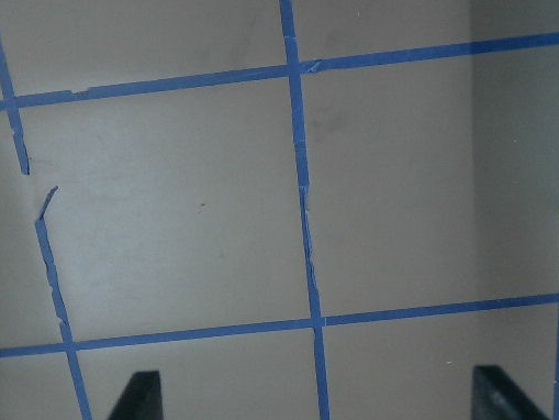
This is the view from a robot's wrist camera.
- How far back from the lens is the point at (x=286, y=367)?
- It's 0.521 metres away.
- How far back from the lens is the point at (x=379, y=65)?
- It's 0.431 metres away.
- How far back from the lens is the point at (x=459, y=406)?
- It's 0.536 metres away.
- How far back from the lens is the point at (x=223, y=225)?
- It's 0.474 metres away.
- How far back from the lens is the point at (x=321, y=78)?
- It's 0.434 metres away.
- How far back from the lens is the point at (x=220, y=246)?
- It's 0.481 metres away.
